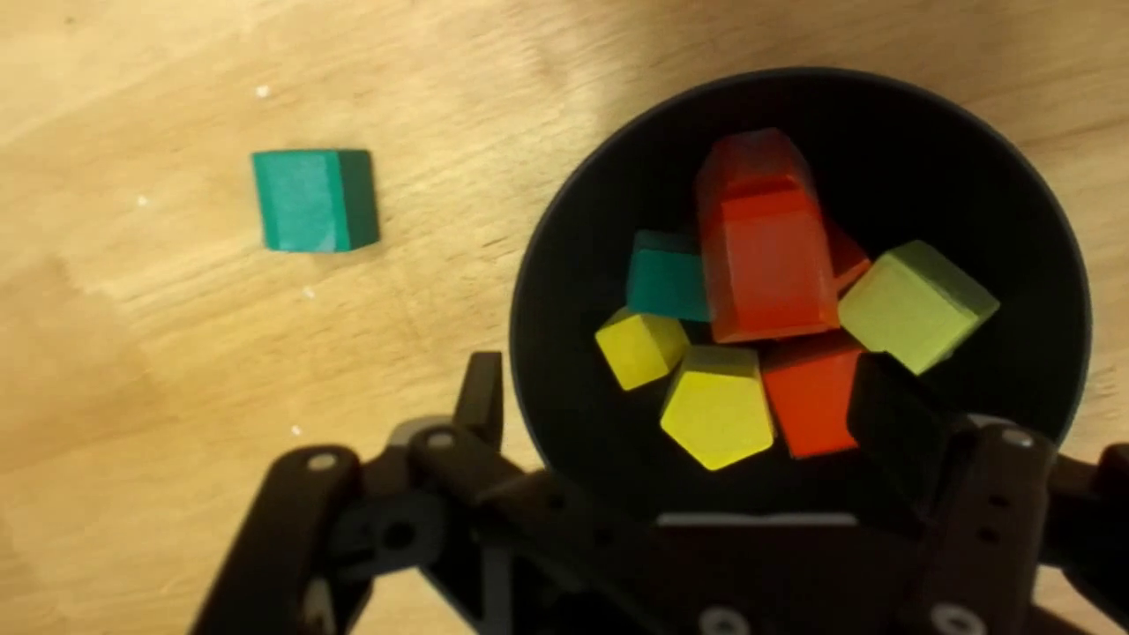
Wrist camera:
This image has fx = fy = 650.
For the yellow cube at (915, 305) versus the green block at (311, 182) in the camera frame, the vertical direction is down.
To reach the yellow cube at (915, 305), the yellow block at (715, 411) would have to move horizontally in the image, toward the right.
To sit at the horizontal centre of the frame, the green block at (311, 182) should move right.
from the camera's view, the green block at (311, 182) is, relative to the red block at (809, 367), on the left.
For the yellow block at (715, 411) versus the yellow cube at (915, 305) in the camera frame, the vertical direction is down.
